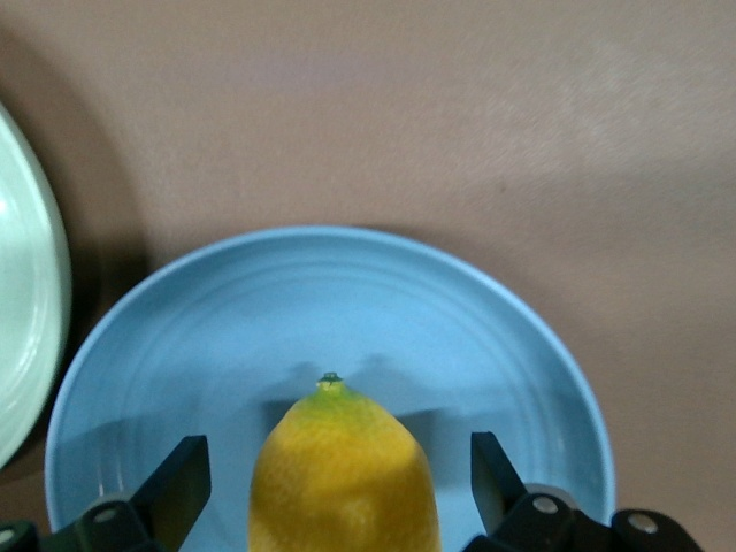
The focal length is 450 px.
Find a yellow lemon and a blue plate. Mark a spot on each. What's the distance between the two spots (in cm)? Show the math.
Yellow lemon: pixel (343, 477), depth ≈ 12.1 cm
Blue plate: pixel (230, 334), depth ≈ 16.2 cm
Difference in the image plane ≈ 5.5 cm
Depth difference = 16.2 - 12.1 = 4.1 cm
Distance = √(difference in the image plane² + depth difference²) = √(5.5² + 4.1²) = 6.9 cm
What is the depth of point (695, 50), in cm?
14.9
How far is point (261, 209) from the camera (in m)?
0.164
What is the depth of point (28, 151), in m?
0.144
